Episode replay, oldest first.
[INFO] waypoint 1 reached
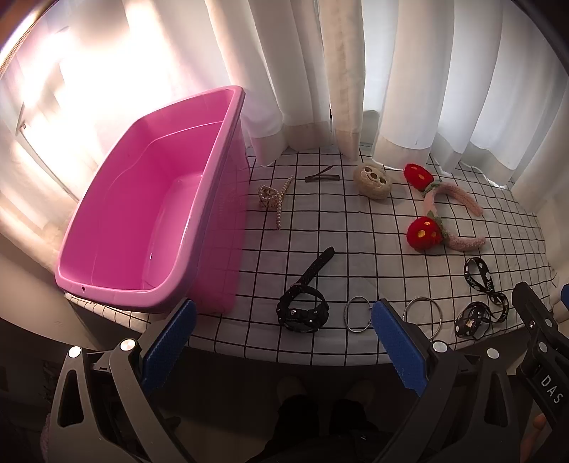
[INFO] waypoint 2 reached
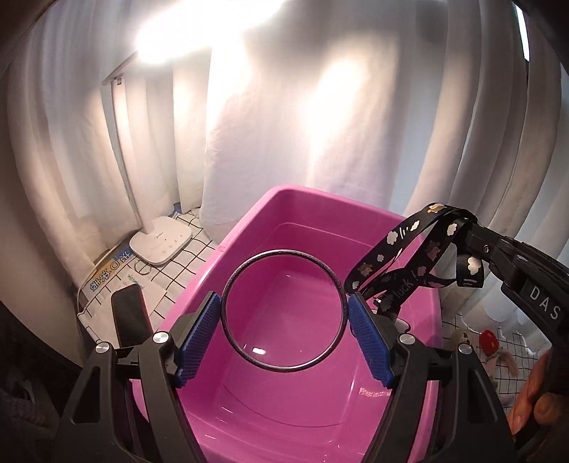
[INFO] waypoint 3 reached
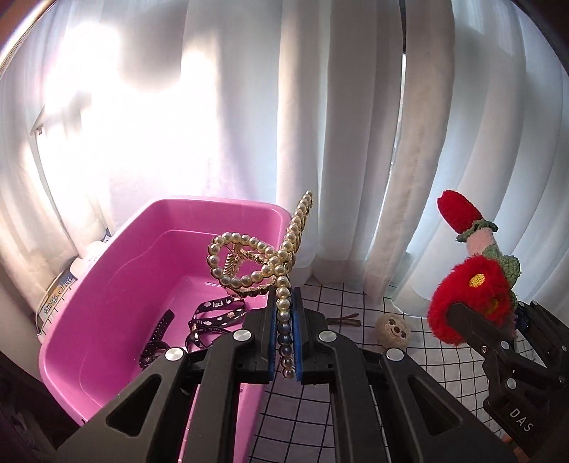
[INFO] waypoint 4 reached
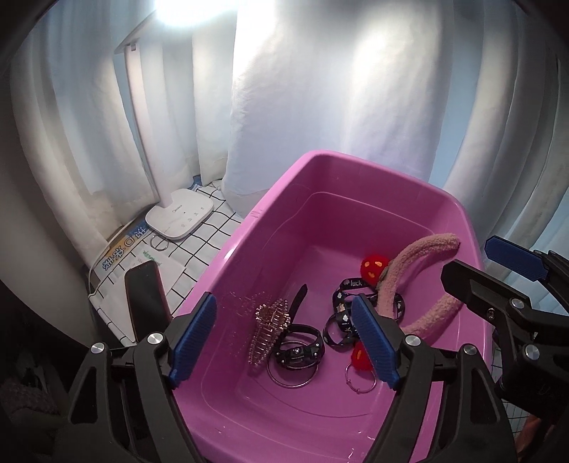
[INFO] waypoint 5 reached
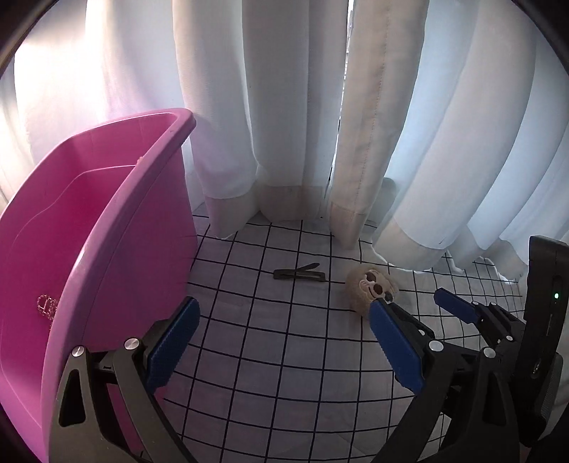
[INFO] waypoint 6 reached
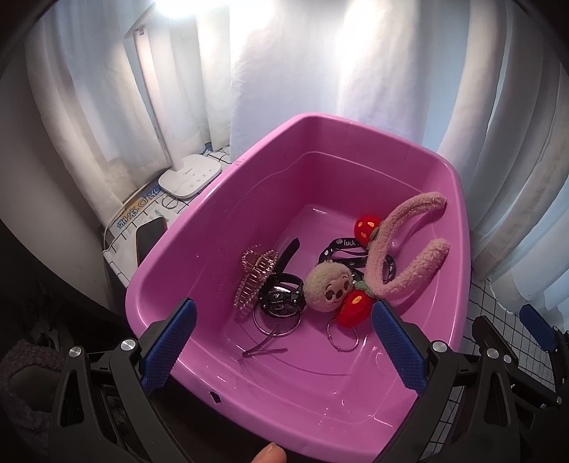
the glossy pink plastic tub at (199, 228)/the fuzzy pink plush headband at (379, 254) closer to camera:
the glossy pink plastic tub
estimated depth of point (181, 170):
486 mm
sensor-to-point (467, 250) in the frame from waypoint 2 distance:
110 mm
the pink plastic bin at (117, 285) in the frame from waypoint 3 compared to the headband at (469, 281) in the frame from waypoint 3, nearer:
the headband
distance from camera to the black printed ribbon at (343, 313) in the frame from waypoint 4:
292 mm
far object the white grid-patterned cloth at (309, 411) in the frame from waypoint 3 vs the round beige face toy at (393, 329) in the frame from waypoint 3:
the round beige face toy
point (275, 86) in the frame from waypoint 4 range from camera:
268 mm
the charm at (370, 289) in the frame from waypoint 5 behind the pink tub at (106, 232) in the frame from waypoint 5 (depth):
156 mm
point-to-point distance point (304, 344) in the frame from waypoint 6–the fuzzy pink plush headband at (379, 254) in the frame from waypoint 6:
177 mm
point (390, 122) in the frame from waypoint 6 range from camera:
260 mm
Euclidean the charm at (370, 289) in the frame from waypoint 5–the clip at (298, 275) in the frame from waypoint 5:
94 mm
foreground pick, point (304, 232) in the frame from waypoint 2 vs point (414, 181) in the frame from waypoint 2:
point (414, 181) in the frame from waypoint 2
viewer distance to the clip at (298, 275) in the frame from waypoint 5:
284 mm
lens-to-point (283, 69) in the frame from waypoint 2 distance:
282 mm
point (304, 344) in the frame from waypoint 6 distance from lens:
283 mm
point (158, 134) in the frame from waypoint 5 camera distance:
187 mm
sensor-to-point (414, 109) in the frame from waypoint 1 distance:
272 mm
